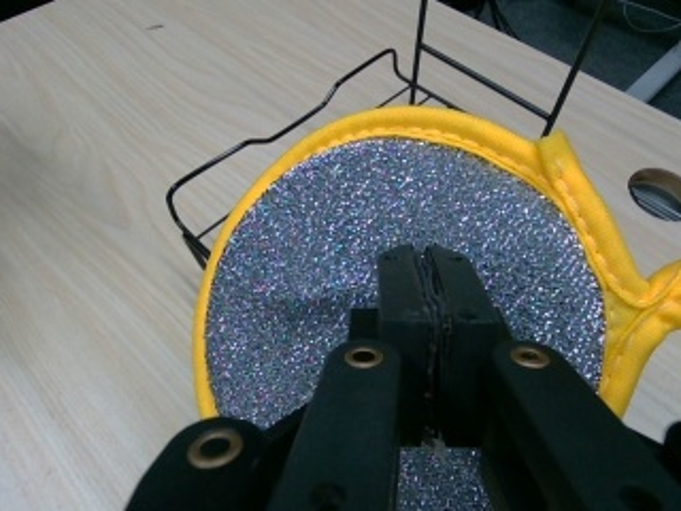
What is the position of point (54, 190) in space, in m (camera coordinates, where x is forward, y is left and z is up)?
(0.343, 0.202, 0.046)

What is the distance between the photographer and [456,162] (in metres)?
0.122

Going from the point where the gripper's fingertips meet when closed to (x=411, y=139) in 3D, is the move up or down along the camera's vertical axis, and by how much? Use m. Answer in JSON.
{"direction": "up", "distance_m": 0.038}

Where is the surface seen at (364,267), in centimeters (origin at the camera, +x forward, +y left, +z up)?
(12.5, -0.7, -0.3)

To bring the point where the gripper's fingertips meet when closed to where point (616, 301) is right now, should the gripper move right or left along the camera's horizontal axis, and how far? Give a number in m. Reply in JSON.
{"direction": "right", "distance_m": 0.051}

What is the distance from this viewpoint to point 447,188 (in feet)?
0.401

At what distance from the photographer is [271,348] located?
131 mm

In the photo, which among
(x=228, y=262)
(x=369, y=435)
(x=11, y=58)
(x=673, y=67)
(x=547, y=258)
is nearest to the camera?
(x=369, y=435)

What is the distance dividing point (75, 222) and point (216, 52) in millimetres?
199

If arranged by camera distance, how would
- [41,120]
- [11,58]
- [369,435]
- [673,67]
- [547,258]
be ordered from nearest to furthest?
[369,435] < [547,258] < [41,120] < [11,58] < [673,67]

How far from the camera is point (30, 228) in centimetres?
32.6

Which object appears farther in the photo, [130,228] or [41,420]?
[130,228]

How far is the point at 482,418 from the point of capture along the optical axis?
0.076 meters

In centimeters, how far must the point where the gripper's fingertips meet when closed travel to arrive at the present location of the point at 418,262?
0.5

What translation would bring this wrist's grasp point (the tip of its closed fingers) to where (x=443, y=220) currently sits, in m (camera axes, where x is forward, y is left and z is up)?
(0.011, -0.010, 0.016)

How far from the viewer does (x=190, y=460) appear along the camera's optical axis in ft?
0.190

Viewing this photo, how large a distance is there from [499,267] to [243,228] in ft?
0.239

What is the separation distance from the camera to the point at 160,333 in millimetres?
278

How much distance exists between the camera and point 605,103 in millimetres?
367

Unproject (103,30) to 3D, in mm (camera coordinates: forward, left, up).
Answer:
(450, 221, 211)

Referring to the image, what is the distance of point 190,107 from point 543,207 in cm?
33.8

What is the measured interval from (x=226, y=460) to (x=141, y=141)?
355mm

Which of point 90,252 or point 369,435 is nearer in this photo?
point 369,435

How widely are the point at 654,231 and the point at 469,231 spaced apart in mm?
252

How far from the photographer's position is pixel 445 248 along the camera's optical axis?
121 millimetres

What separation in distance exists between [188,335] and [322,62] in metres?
0.262

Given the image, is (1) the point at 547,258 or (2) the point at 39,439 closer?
(1) the point at 547,258
